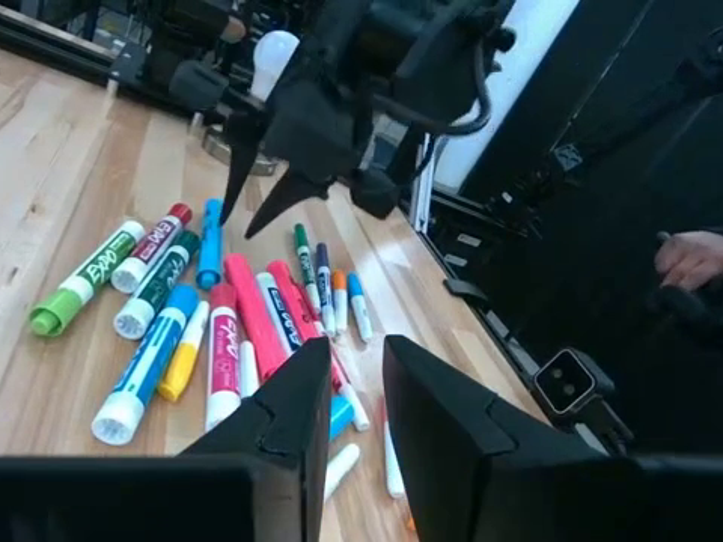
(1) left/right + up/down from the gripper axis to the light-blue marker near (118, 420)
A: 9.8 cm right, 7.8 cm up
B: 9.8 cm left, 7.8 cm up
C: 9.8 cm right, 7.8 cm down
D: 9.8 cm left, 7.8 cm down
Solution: D: 9.8 cm left, 7.8 cm down
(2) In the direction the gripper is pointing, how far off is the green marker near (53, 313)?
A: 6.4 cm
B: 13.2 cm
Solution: B: 13.2 cm
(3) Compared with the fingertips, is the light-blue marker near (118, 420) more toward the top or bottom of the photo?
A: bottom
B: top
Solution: A: bottom
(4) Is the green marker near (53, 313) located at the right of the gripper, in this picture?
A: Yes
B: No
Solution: B: No
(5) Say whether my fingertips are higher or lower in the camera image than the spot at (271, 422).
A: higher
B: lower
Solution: A: higher
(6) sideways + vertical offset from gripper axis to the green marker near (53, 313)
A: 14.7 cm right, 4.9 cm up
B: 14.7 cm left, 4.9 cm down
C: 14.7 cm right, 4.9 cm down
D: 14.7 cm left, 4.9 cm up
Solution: B: 14.7 cm left, 4.9 cm down
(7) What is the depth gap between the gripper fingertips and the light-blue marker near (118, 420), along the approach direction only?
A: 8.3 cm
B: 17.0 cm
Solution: A: 8.3 cm
